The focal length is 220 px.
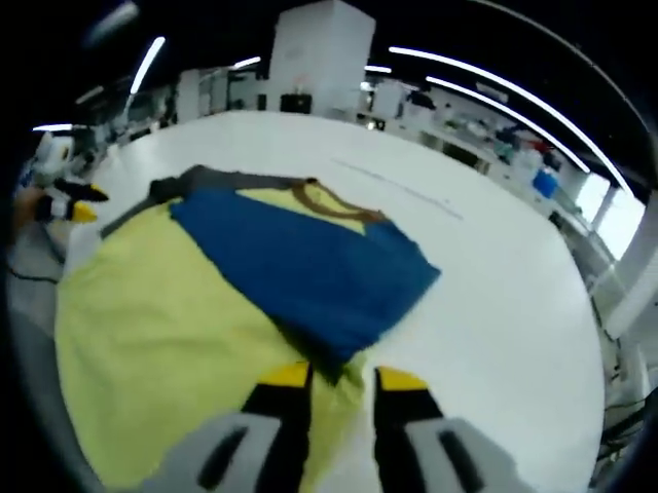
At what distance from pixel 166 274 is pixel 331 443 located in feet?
0.640

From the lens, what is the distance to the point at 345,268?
19.2 centimetres

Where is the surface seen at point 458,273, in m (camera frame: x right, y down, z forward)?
(0.137, 0.009, 0.221)

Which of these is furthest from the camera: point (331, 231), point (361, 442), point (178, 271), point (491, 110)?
point (491, 110)

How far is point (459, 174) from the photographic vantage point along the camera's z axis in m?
0.579

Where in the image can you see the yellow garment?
(154, 329)

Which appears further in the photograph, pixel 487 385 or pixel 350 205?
pixel 350 205

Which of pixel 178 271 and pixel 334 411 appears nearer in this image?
pixel 334 411

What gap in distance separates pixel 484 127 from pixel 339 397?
256.45 inches

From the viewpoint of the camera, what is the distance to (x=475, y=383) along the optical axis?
0.423ft

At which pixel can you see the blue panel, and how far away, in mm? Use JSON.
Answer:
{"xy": [298, 267], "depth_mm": 186}

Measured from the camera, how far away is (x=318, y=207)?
10.30 inches

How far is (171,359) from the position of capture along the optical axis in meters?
0.108

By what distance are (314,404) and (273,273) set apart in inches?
4.28

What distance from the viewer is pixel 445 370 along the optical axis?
0.137m

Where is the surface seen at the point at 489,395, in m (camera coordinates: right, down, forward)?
(0.123, 0.106, 0.120)

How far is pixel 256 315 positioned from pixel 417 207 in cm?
28.7

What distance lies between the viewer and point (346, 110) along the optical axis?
212.2 centimetres

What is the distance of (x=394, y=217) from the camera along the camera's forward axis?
285mm
